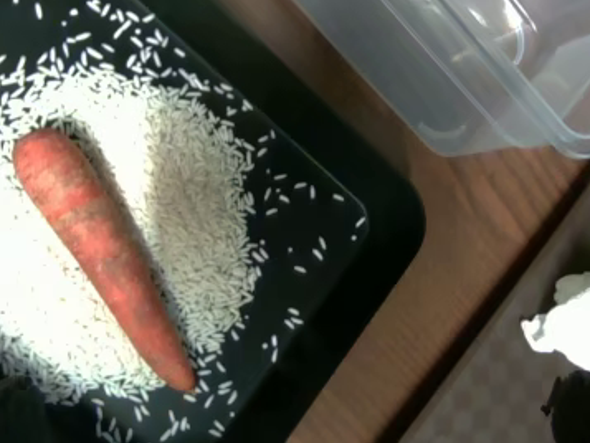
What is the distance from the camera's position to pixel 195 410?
0.835ft

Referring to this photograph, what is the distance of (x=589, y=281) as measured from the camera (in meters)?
0.290

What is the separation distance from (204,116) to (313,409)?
0.515 ft

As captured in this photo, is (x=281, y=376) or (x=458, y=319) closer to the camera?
(x=281, y=376)

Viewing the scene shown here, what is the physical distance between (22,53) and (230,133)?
98 mm

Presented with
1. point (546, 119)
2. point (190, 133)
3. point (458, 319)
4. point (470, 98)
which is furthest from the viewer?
point (458, 319)

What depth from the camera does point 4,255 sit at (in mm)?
229

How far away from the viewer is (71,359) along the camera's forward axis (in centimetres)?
23.7

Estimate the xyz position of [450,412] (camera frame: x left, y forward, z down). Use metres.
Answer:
(-0.086, 0.298, 0.106)

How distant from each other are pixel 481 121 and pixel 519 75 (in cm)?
3.8

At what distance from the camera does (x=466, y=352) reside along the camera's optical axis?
0.302 m

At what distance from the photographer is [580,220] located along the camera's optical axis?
33.0cm

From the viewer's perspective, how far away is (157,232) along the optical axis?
25.0 centimetres

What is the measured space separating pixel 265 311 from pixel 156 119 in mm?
106

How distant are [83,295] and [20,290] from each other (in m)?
0.026

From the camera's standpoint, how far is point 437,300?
302 millimetres

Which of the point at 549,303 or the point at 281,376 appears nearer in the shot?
the point at 281,376

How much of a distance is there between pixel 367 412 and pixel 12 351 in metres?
0.176

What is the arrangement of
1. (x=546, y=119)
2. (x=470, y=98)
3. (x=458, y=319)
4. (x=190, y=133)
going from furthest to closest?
(x=458, y=319) → (x=190, y=133) → (x=470, y=98) → (x=546, y=119)

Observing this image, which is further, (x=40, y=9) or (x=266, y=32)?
(x=266, y=32)

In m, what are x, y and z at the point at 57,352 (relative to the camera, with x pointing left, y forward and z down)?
(0.104, 0.235, 0.058)

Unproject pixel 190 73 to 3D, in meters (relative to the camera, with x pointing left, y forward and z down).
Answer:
(0.050, 0.257, -0.071)

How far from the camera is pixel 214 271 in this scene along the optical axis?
0.258 m
